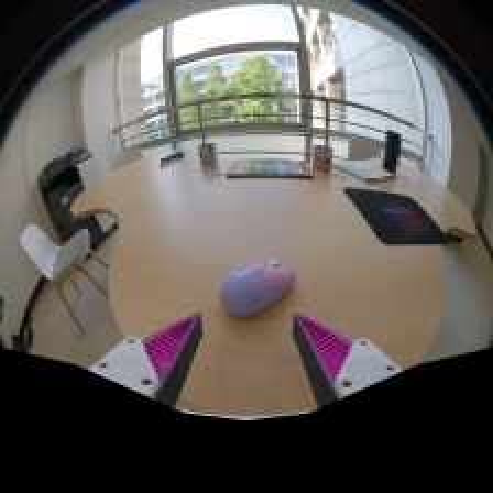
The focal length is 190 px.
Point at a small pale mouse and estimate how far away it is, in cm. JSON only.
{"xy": [258, 282], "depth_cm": 22.2}
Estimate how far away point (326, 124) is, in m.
1.476
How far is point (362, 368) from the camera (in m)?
0.067
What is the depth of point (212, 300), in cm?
24.5
